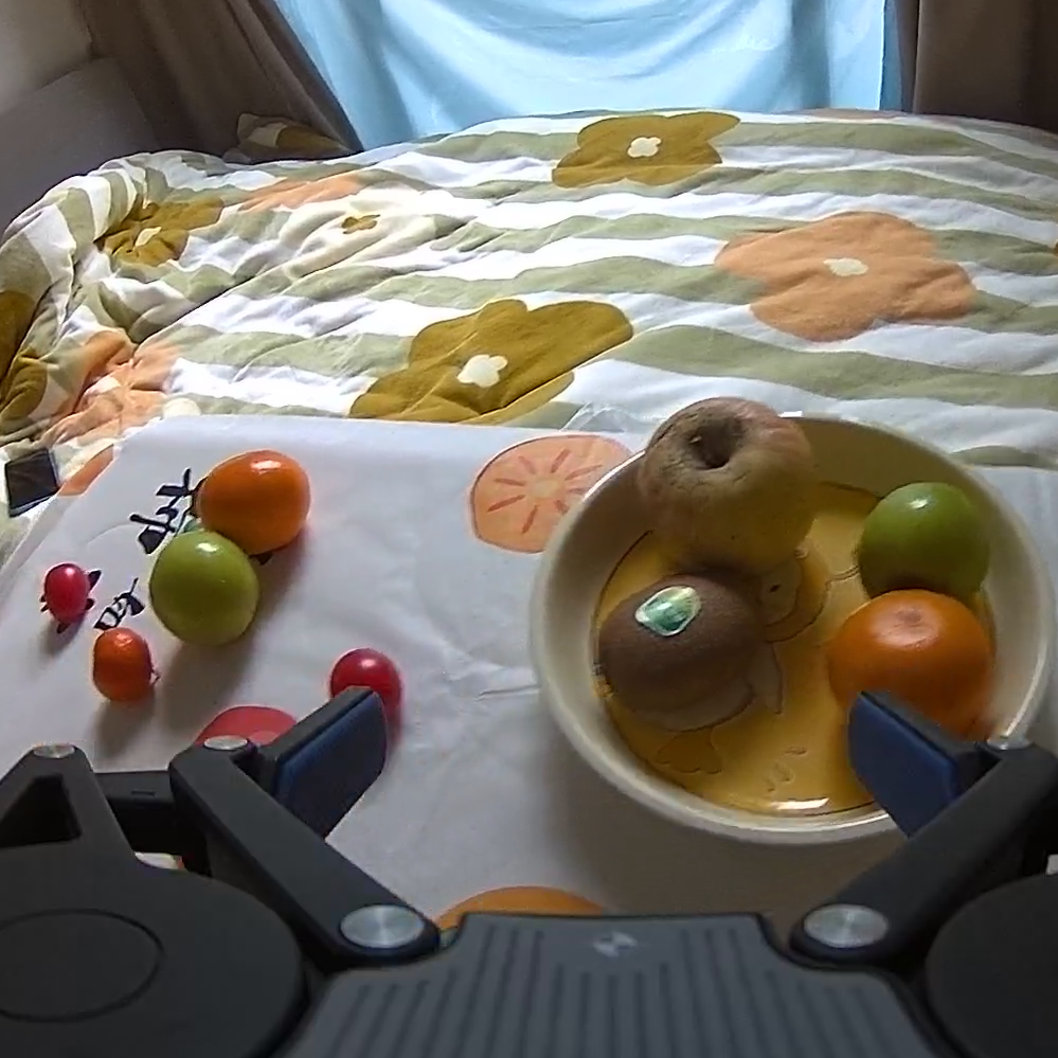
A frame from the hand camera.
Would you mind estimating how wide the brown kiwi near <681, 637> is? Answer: 6.0 cm
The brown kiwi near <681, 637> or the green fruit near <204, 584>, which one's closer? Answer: the brown kiwi
